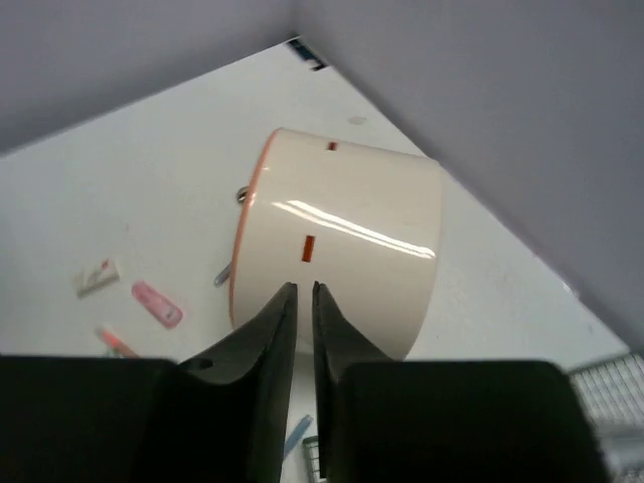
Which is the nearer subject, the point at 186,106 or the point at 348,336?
the point at 348,336

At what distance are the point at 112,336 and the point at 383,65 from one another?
2.023 feet

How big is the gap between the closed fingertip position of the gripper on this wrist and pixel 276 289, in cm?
19.0

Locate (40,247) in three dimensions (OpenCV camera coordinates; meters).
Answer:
(-0.418, -0.001, 0.579)

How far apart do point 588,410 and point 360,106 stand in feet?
1.994

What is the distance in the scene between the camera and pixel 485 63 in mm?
536

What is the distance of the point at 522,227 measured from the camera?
0.627 m

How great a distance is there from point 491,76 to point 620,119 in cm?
17.1

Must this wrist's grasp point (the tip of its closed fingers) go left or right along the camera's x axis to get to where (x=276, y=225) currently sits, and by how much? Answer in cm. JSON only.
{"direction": "left", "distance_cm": 3.2}

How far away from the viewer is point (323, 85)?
780 mm

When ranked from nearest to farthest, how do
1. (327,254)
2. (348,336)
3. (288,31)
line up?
1. (348,336)
2. (327,254)
3. (288,31)

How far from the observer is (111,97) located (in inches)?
29.29

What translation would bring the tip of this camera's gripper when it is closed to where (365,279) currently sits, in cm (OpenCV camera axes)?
(4.2, 1.0, 17.9)

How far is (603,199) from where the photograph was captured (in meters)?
0.496

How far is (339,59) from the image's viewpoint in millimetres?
797

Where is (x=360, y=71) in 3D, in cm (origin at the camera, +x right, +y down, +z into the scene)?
(7.4, -34.0, 76.1)

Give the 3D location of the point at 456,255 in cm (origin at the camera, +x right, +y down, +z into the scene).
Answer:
(20.8, 1.2, 61.0)

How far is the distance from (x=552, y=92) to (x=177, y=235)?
1.793 feet

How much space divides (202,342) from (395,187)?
33.6 centimetres

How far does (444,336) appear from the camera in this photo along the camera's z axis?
21.54 inches

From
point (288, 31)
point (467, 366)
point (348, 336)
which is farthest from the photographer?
point (288, 31)

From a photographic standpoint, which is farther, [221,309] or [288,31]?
[288,31]

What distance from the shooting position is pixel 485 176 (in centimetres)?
63.8

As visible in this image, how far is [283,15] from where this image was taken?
84.4 cm

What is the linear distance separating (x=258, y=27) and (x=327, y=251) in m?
0.698

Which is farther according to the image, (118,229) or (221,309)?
(118,229)

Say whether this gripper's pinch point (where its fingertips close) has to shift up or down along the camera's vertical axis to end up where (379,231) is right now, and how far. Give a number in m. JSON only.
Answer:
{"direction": "up", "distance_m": 0.030}
